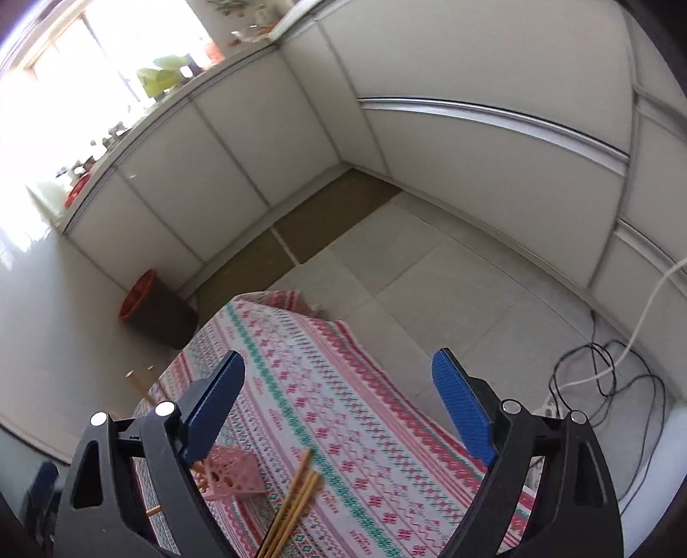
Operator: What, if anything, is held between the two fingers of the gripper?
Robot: The gripper is not holding anything between its fingers.
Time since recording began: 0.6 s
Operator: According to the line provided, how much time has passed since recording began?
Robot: 0.6 seconds
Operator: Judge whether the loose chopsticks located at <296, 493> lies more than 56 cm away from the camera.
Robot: no
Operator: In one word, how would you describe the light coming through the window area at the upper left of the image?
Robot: Bright
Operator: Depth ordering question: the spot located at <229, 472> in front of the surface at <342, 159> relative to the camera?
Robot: yes
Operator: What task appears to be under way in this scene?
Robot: Putting sticks into a container
